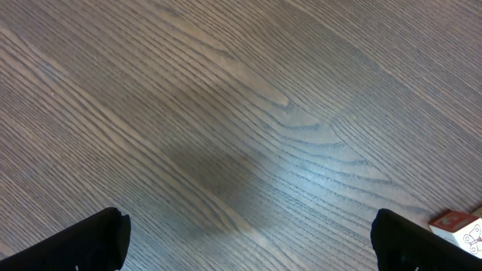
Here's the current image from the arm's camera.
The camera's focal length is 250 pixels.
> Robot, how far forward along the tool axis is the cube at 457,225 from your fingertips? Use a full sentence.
Along the gripper's pointing direction, the cube at 457,225 lies ahead of the fingertips by 3.7 inches.
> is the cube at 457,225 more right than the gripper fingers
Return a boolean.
true
